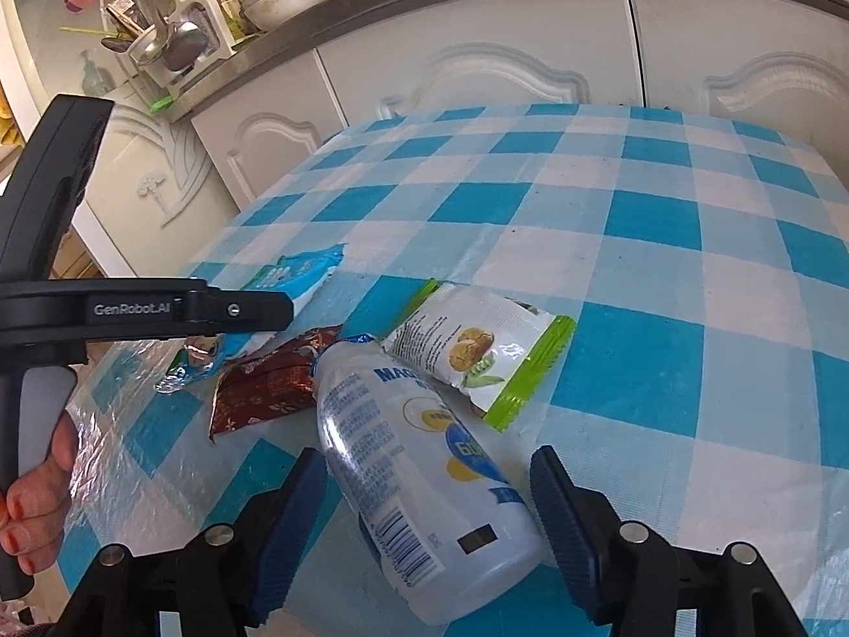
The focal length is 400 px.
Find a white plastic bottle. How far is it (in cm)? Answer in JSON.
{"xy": [453, 537], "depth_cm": 8.2}
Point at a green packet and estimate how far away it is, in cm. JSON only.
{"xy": [478, 341], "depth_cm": 14.2}
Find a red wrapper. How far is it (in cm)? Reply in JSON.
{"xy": [262, 388], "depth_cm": 16.4}
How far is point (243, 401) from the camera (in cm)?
16.6
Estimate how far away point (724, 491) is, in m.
0.10
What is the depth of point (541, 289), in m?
0.18
